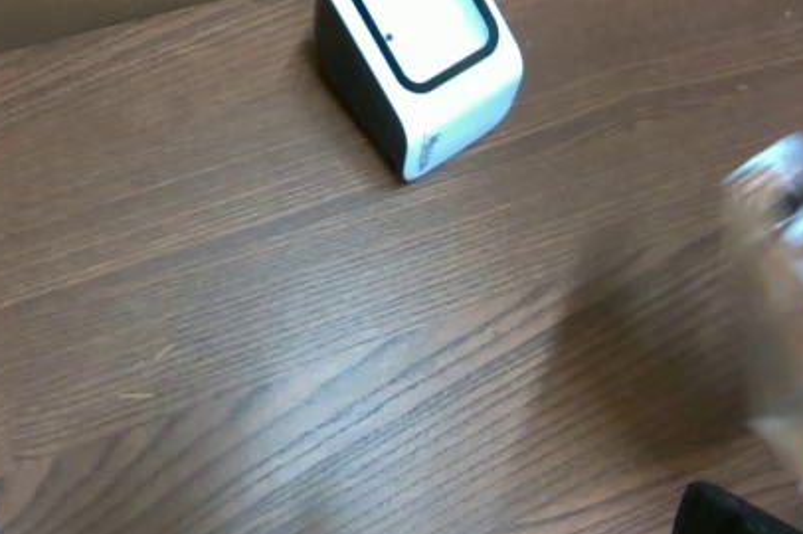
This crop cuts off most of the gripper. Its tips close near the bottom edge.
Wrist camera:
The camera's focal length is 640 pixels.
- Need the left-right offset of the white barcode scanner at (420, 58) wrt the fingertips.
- 5.3cm to the right, more or less.
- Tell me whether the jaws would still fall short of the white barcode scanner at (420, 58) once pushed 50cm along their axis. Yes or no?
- no
